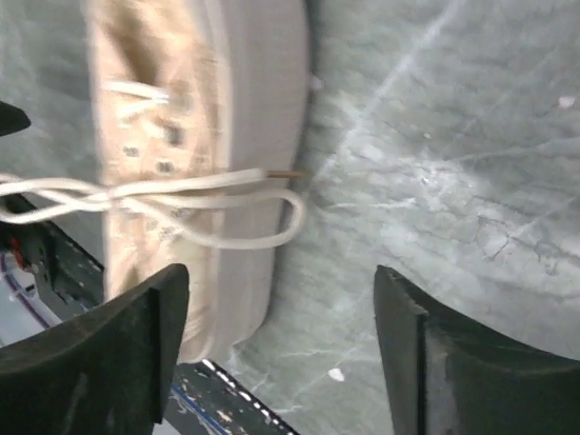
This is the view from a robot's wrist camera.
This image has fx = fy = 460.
Q1. Give the straight-line distance between the sneaker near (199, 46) and the tool tip. I need it in cm.
A1. ~8.9 cm

